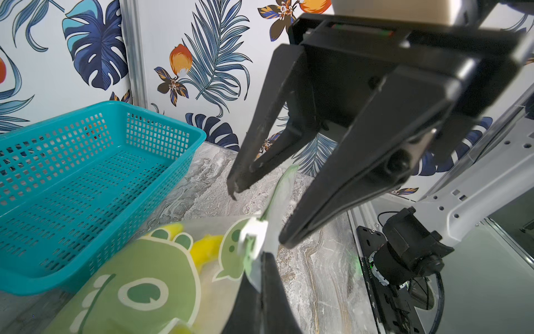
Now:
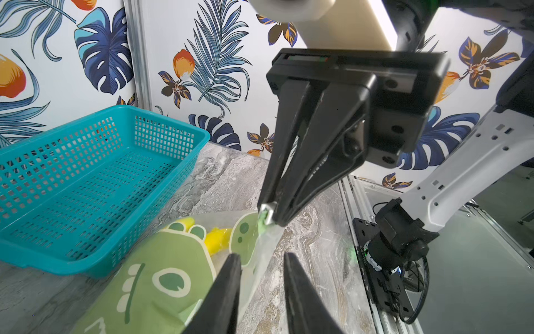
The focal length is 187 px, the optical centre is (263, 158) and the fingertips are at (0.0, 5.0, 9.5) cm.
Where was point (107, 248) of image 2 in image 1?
[83, 258]
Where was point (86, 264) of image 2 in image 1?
[57, 279]
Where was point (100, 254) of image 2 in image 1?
[75, 265]
